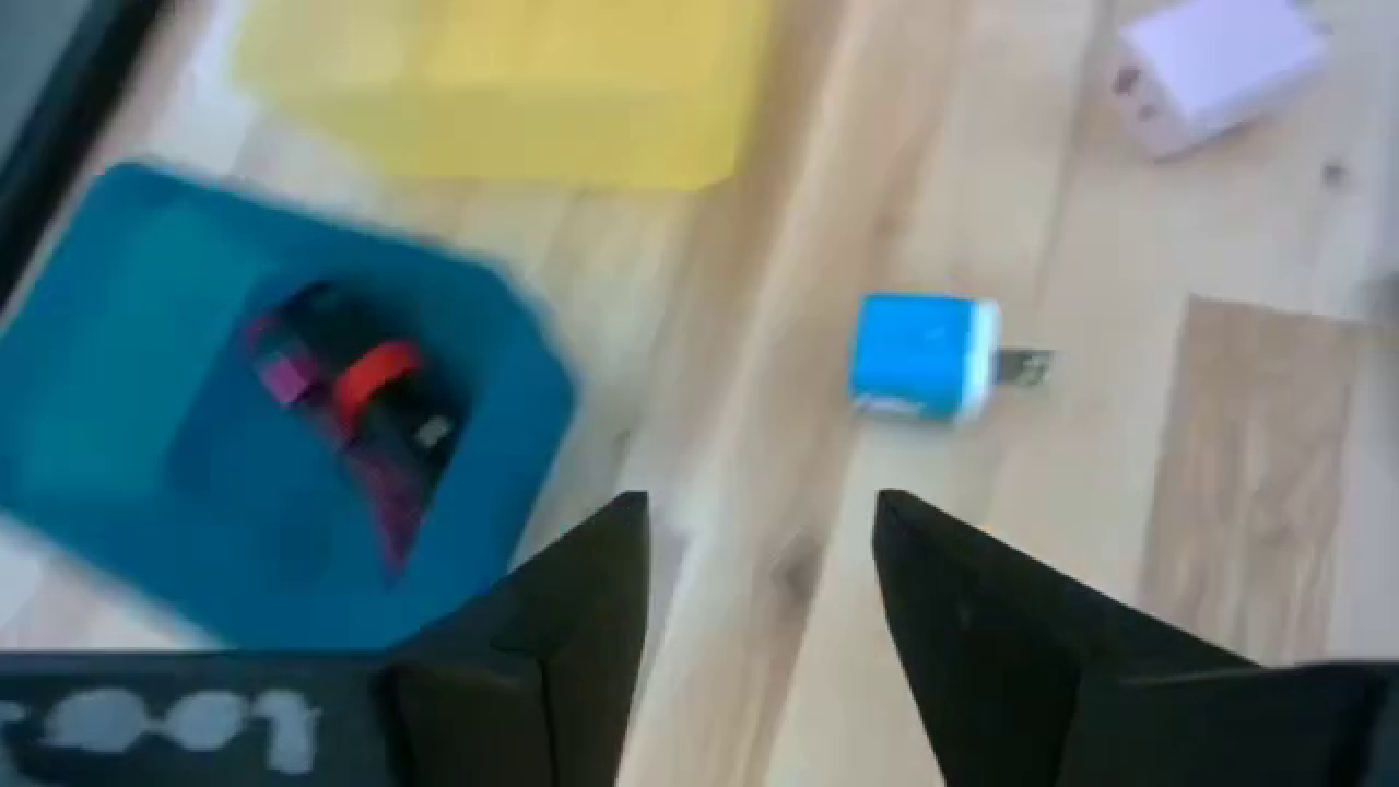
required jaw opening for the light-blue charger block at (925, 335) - 40 mm
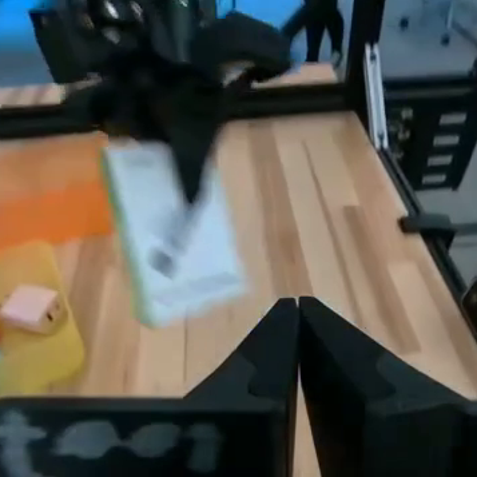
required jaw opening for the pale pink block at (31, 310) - 52 mm
